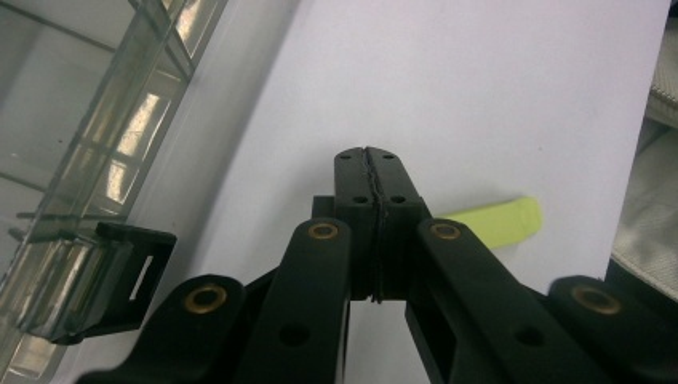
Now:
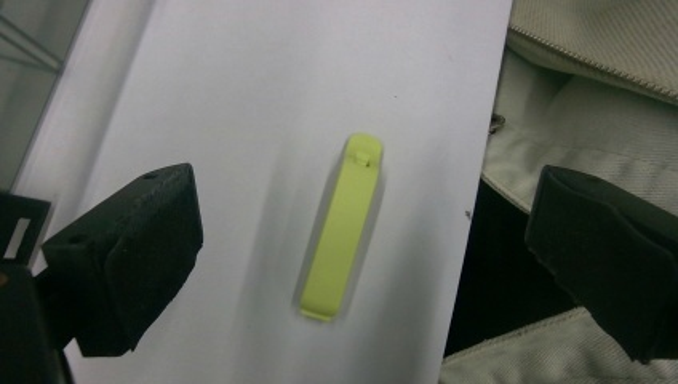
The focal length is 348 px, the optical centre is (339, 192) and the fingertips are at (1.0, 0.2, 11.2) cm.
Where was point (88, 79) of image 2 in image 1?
[217, 92]
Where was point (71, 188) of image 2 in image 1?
[192, 216]
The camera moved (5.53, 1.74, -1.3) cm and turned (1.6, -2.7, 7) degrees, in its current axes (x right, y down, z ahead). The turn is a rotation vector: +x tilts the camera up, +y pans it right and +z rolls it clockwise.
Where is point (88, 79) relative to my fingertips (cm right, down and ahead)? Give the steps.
Match in image 1: (217, 92)
Lens distortion: small
Corrected for the turn = (217, 92) rotated by (-1.6, 2.7, -7) degrees = (226, 118)
Disparity in x = 226 - 88 = 138 px
Pixels from centre = 226 - 339 = -113 px
Depth = (focal length * move right - pixels from centre * move ahead) / disparity = (348 * 5.53 - (-113) * (-1.3)) / 138 = (1924.44 - 146.9) / 138 = 1777.54 / 138 = 12.9 cm
Right of the camera = (x - centre x) * depth / focal length = (88 - 339) * 12.9 / 348 = -9.3 cm
Down from the camera = (y - centre y) * depth / focal length = (79 - 192) * 12.9 / 348 = -4.2 cm
Offset = (right, down, depth) - fingertips = (-9.3, -4.2, 12.9) - (1.0, 0.2, 11.2) = (-10.3, -4.4, 1.7) cm
Would closing now pinch that exact spot? no
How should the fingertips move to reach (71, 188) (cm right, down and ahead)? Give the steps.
Match in image 1: (192, 216)
Lens distortion: small
Corrected for the turn = (192, 216) rotated by (-1.6, 2.7, -7) degrees = (215, 242)
Disparity in x = 215 - 71 = 144 px
Pixels from centre = 215 - 339 = -124 px
Depth = (focal length * move right - pixels from centre * move ahead) / disparity = (348 * 5.53 - (-124) * (-1.3)) / 144 = (1924.44 - 161.2) / 144 = 1763.24 / 144 = 12.2 cm
Right of the camera = (x - centre x) * depth / focal length = (71 - 339) * 12.2 / 348 = -9.4 cm
Down from the camera = (y - centre y) * depth / focal length = (188 - 192) * 12.2 / 348 = -0.1 cm
Offset = (right, down, depth) - fingertips = (-9.4, -0.1, 12.2) - (1.0, 0.2, 11.2) = (-10.4, -0.3, 1.0) cm
Would closing now pinch that exact spot? no
